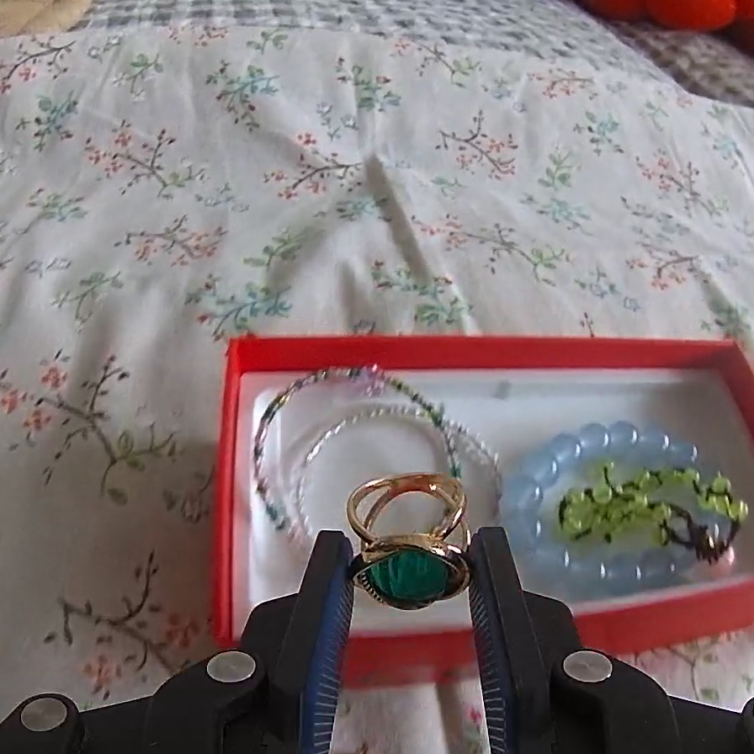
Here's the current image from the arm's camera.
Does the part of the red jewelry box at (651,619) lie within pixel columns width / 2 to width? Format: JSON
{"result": "yes"}
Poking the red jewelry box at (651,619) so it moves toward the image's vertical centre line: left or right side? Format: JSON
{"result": "right"}
